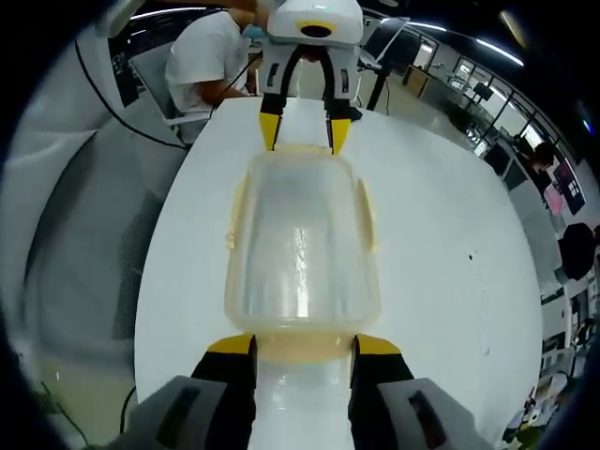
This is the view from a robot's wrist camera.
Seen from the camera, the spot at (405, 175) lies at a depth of 374 mm.
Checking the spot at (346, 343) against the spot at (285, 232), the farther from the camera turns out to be the spot at (285, 232).
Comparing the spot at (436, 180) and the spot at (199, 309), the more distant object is the spot at (436, 180).
